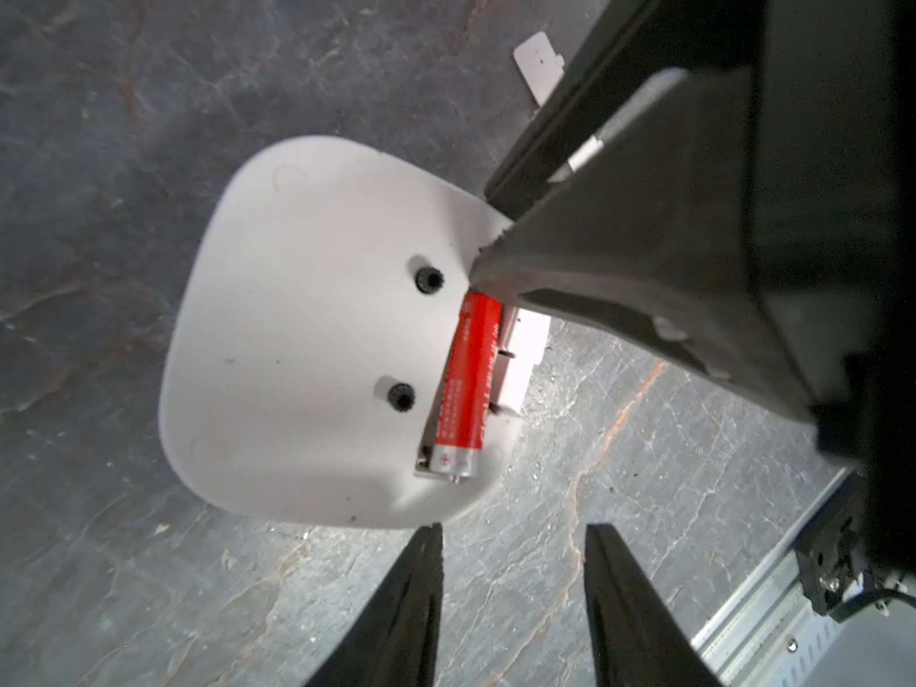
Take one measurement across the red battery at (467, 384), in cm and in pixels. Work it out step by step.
True size ≈ 1.2 cm
Edge pixels: (446, 381), (490, 389)
Size in the image = √((490 − 446)² + (389 − 381)²) = 45 px
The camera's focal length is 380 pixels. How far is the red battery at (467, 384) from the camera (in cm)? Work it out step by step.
Distance = focal length × true size / size in the image = 380 × 1.2 / 45 = 10.1 cm
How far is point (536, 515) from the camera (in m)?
0.17
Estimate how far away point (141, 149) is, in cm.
10.2
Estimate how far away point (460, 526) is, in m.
0.15
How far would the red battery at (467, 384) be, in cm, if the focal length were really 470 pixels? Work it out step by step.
Distance = focal length × true size / size in the image = 470 × 1.2 / 45 = 12.5 cm
